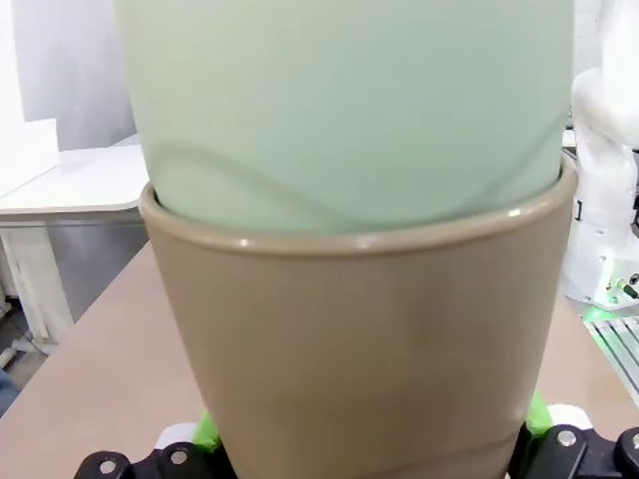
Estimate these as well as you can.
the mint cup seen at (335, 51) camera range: 5.3 centimetres
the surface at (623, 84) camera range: 62.9 centimetres
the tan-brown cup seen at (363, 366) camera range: 6.9 centimetres
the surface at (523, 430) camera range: 10.0 centimetres
